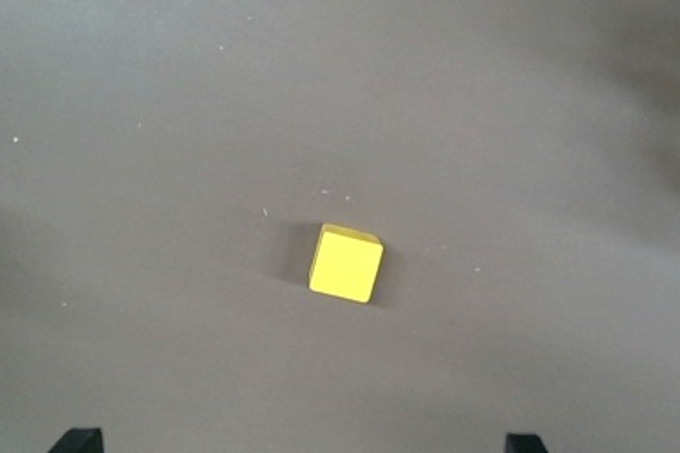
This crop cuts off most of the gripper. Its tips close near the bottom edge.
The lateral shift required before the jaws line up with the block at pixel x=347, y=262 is 7 millimetres right.
